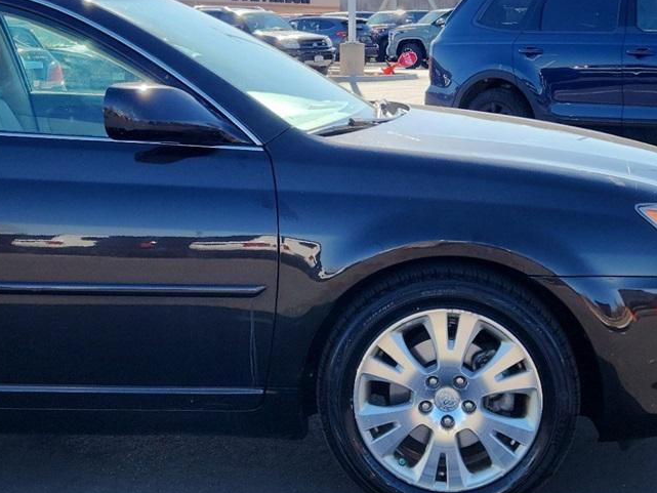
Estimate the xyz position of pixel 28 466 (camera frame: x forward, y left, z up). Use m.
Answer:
(3.81, 1.05, -0.77)

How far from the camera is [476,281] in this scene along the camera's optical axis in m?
3.27

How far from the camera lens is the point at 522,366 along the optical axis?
130 inches

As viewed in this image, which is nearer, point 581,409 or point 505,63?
point 581,409

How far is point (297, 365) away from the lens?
335 centimetres

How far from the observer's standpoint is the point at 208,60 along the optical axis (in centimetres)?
362

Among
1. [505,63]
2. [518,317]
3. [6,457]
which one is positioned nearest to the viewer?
[518,317]

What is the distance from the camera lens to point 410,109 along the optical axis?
14.7 feet

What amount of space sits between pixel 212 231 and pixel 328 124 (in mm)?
687

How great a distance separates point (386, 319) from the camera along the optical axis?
3.26m

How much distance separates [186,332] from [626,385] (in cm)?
134

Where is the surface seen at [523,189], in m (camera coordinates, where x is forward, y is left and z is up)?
(3.28, -0.59, 0.17)

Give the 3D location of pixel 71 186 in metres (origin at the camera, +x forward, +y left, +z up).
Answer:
(3.27, 0.78, 0.18)

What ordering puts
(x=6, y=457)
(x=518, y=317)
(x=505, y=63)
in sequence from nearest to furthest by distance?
(x=518, y=317) → (x=6, y=457) → (x=505, y=63)

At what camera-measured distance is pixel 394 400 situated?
337 cm

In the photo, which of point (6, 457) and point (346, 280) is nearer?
point (346, 280)

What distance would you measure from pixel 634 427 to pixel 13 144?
2099 mm

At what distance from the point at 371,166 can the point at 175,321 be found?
758 mm

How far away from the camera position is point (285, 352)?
3330 mm

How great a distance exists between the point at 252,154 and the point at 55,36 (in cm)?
79

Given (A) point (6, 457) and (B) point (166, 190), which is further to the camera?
(A) point (6, 457)

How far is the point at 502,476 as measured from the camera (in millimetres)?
3347

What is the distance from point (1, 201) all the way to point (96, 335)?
1.63 ft
